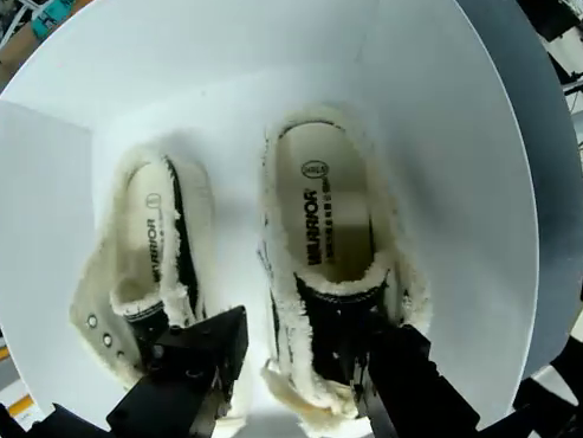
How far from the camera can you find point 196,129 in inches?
7.63

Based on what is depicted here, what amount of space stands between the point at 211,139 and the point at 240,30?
9.3 centimetres

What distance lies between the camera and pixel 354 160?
0.160 metres

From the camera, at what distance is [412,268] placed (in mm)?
99

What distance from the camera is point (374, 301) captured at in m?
0.117

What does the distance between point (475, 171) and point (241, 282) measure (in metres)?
0.176

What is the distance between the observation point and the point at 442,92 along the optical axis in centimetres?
9.7

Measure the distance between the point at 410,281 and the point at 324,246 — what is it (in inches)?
3.02

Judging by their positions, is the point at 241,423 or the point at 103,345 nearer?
the point at 103,345

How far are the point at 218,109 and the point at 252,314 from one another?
0.568ft

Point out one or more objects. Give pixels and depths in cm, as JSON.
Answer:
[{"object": "white shoebox", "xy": [445, 155], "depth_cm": 11.4}]

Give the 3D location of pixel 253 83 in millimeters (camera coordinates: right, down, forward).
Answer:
(-33, -117, 192)

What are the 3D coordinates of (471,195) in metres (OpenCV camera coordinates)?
(0.087, -0.011, 0.099)

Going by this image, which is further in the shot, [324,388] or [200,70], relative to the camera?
[200,70]

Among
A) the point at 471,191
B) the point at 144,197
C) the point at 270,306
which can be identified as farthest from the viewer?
the point at 270,306

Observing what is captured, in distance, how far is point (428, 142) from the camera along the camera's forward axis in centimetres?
12.8

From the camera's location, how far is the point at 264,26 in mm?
136

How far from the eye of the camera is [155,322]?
12.1 cm
